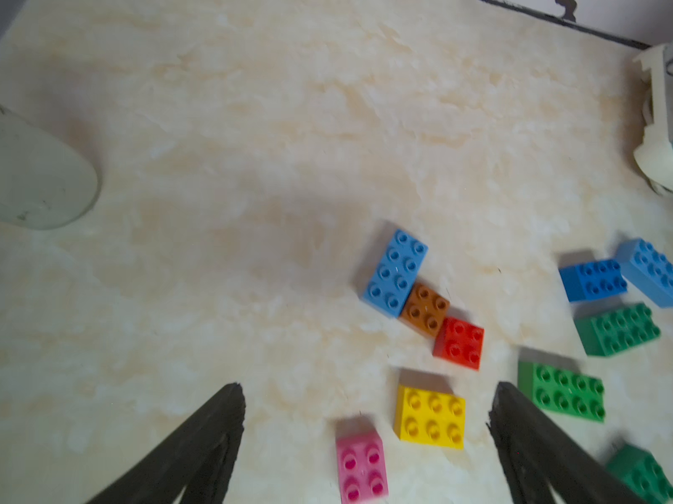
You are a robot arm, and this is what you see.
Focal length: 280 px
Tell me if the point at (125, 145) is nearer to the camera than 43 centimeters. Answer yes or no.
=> Yes
